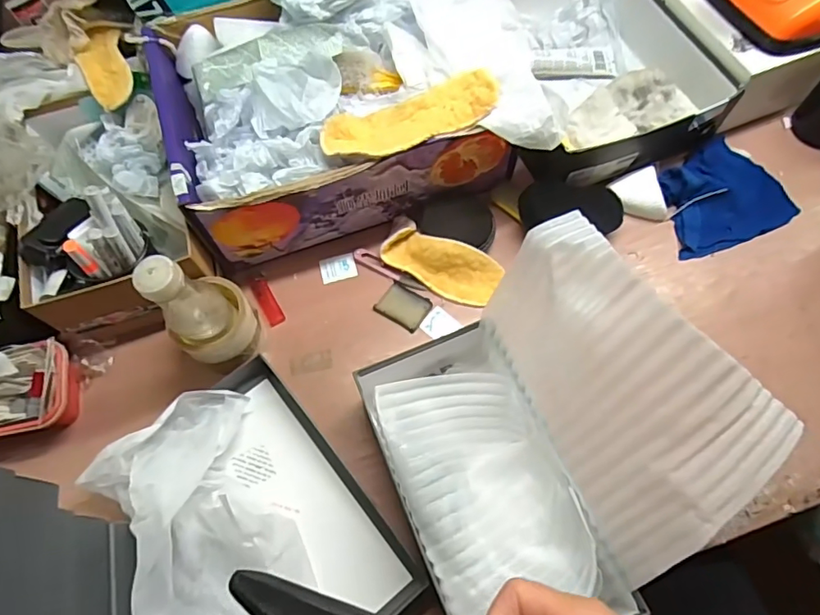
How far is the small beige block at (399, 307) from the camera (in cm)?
66.3
